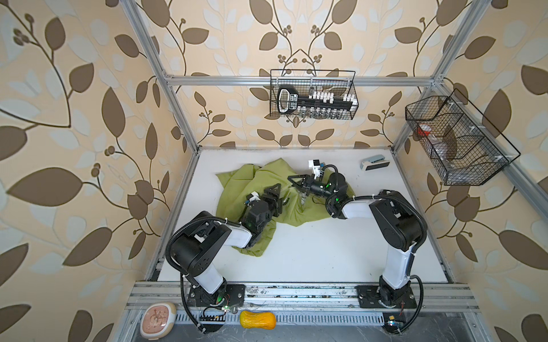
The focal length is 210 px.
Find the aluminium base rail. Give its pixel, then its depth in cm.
(177, 295), 76.8 cm
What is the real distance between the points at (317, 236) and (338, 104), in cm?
55.9
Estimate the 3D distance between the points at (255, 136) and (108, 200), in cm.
72.7
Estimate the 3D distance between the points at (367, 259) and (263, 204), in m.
0.509
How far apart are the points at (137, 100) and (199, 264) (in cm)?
68.1
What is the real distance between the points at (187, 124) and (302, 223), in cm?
80.2
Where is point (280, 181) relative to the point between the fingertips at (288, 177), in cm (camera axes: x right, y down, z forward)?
-3.0, 1.4, 1.6
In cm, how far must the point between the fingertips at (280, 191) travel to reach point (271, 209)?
12.5
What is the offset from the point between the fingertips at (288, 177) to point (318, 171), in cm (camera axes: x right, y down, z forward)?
12.4, -2.7, 0.3
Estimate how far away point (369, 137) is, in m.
1.212
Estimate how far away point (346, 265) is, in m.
0.838
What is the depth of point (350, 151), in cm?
122.5
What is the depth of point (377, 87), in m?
0.975
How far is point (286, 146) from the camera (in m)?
1.262
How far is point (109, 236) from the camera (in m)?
0.672
